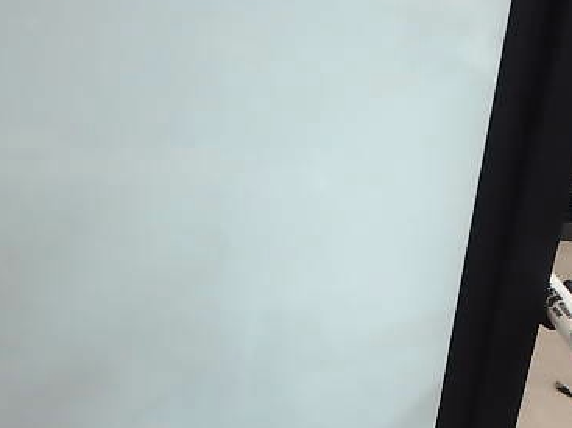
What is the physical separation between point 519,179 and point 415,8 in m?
0.080

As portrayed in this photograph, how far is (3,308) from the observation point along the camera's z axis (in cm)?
32.6

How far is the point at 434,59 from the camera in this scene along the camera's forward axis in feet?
0.906

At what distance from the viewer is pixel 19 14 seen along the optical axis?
0.921 ft

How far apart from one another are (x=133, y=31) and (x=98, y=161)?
0.176 ft

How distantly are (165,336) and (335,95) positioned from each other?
0.134 metres

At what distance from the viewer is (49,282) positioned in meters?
0.320

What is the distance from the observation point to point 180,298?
320mm

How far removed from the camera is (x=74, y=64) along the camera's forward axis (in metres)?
0.286

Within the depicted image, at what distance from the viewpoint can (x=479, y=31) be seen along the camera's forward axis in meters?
0.271

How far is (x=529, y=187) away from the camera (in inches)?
11.03

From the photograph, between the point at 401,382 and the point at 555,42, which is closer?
the point at 555,42

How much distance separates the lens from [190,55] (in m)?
0.281

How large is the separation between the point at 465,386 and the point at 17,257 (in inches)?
8.19

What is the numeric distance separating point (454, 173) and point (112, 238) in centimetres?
14.6

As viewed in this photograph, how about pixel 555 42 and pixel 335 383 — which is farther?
pixel 335 383

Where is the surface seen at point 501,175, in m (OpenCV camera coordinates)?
(0.089, -0.016, 0.287)

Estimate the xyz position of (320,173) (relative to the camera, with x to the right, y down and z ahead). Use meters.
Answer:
(0.014, -0.017, 0.296)

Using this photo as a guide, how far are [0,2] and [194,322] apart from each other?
147 millimetres

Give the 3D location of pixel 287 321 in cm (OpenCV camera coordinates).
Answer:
(0.1, 4.9, 32.2)
